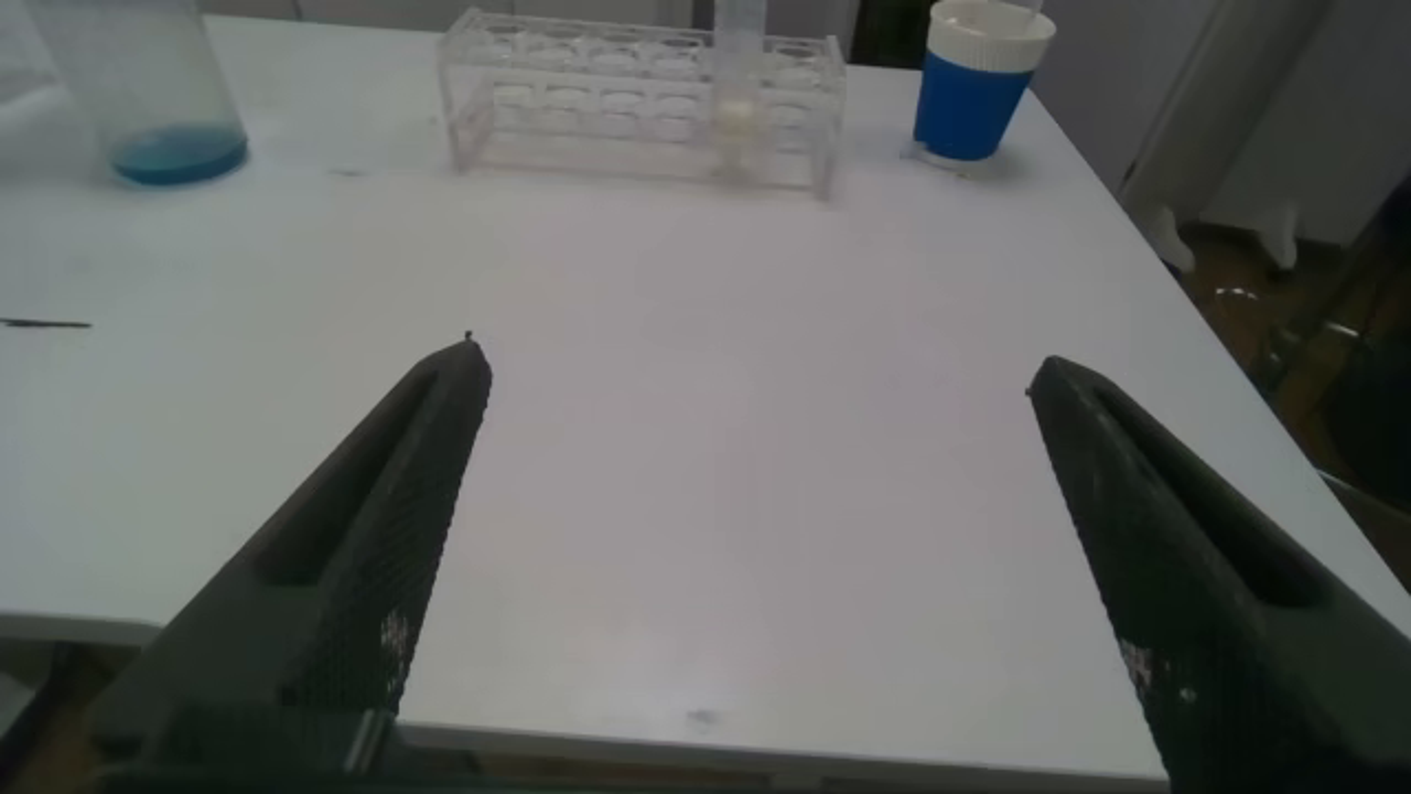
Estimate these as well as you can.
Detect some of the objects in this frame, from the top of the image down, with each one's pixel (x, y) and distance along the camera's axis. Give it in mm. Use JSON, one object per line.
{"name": "blue paper cup", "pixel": [982, 58], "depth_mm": 435}
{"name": "clear plastic beaker", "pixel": [151, 84], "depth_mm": 382}
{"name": "clear plastic tube rack", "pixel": [565, 95], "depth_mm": 451}
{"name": "clear test tube", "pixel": [726, 135], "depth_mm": 433}

